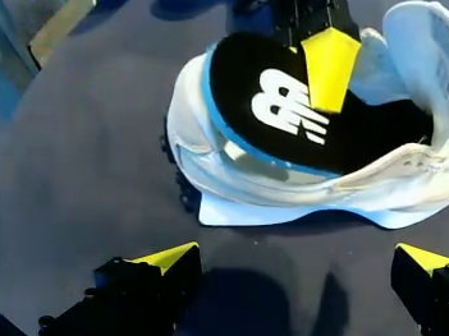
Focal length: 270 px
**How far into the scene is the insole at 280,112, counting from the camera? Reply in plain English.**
107 millimeters or so.

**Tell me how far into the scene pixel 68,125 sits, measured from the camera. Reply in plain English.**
Roughly 266 millimeters.

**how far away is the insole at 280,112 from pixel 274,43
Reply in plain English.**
roughly 32 millimeters

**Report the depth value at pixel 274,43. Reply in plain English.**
I'd say 108 millimeters.

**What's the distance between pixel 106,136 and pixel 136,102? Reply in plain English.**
45 millimeters or so.

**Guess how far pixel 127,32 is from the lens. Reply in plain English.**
Its depth is about 312 millimeters.

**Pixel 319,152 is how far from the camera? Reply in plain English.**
Maybe 114 millimeters.

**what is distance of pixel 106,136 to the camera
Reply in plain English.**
About 254 millimeters from the camera.

